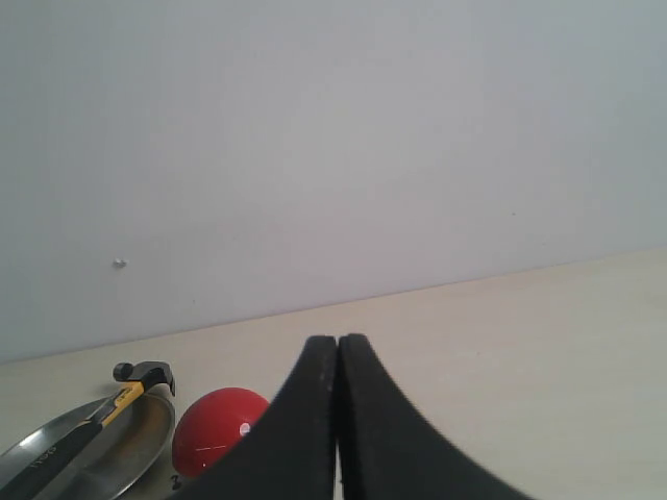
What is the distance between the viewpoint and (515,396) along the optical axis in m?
0.452

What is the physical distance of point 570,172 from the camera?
0.610 meters

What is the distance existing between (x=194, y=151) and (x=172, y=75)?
95 mm

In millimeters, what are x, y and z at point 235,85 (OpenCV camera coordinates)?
(-117, -173, 621)

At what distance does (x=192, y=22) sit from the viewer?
23.62 inches

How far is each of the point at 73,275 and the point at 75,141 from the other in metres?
0.204

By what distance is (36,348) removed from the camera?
817 mm

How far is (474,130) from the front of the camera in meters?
0.605

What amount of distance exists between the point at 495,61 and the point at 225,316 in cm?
49.1

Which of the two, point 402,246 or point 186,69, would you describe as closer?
point 186,69

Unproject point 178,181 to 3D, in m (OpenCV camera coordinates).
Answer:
(-0.202, -0.063, 0.679)

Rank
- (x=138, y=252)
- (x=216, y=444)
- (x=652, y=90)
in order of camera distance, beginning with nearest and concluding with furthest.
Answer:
(x=216, y=444), (x=652, y=90), (x=138, y=252)

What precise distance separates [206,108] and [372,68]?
20.9 cm

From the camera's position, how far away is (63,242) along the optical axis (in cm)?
73.8

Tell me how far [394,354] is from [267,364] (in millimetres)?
157

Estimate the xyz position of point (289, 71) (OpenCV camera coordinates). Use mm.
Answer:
(-50, -186, 606)

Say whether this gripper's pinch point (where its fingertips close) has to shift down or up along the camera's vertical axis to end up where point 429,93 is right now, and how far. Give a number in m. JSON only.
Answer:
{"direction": "up", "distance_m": 0.191}

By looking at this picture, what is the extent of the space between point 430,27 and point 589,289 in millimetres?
342

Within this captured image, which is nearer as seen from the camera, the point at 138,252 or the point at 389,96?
the point at 389,96

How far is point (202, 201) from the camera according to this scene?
0.685m

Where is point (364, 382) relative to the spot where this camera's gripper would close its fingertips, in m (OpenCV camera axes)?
(0.004, -0.006, -0.027)

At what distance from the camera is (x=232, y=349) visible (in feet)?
2.207

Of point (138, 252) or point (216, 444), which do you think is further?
point (138, 252)

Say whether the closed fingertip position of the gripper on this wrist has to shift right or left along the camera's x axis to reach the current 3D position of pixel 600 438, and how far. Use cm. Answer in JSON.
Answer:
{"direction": "right", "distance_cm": 19.9}

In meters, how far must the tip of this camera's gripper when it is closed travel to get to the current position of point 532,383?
0.399

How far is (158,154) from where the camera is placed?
2.193ft

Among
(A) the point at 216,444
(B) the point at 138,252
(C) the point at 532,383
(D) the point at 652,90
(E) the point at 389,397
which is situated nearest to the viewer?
(E) the point at 389,397
